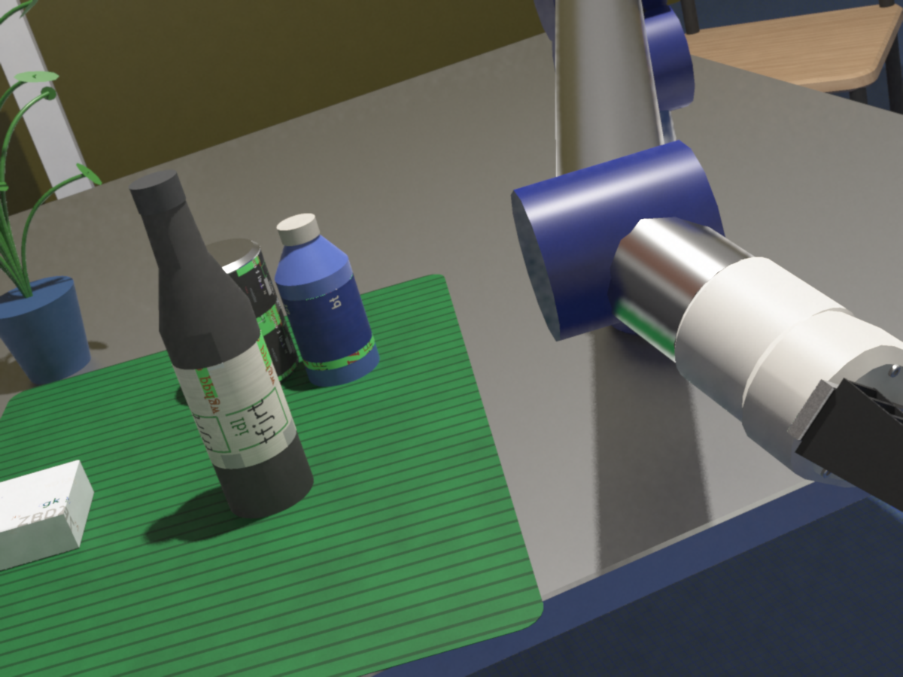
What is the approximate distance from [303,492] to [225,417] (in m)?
0.081

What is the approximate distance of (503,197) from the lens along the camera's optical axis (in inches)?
49.23

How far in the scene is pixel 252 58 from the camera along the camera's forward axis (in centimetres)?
429.7

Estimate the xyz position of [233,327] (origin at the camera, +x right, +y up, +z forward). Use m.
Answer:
(-0.135, 0.007, 0.770)

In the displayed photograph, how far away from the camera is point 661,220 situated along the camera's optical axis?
529mm

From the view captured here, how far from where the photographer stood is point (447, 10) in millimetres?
4470

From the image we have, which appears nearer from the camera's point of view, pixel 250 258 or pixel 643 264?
pixel 643 264

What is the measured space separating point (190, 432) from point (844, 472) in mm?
641

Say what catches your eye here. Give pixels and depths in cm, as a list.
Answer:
- bottle (221,360): 77.1 cm

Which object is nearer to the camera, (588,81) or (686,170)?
(686,170)

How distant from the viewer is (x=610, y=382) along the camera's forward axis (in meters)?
0.863

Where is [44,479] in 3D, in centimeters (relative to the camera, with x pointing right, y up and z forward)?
(-29.0, -10.1, 88.4)

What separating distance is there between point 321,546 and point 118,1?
3.685m

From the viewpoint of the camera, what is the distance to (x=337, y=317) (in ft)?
3.096

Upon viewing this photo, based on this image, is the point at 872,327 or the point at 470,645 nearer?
the point at 872,327

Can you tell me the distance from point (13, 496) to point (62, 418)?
0.178m

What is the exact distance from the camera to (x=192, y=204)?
1507mm

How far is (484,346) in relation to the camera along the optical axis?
0.963 m
